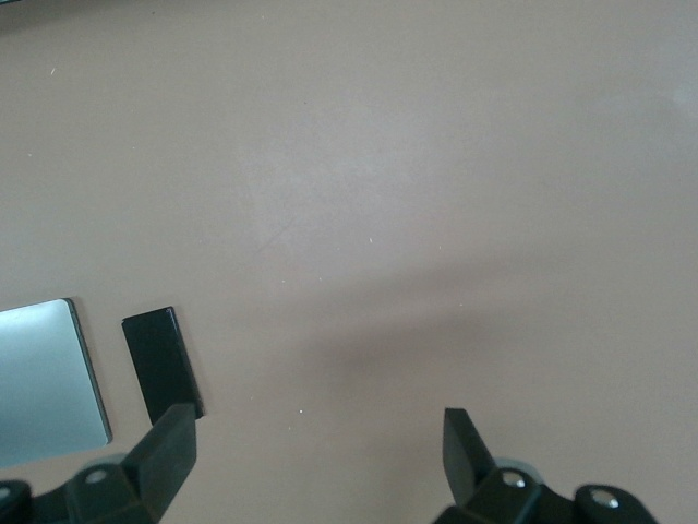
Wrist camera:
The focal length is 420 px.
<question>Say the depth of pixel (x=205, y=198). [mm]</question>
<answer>546 mm</answer>
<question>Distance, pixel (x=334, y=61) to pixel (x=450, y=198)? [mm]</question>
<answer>224 mm</answer>
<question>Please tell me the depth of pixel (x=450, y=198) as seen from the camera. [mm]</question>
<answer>536 mm</answer>
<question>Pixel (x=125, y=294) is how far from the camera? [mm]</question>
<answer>563 mm</answer>
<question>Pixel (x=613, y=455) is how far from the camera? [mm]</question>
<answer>562 mm</answer>
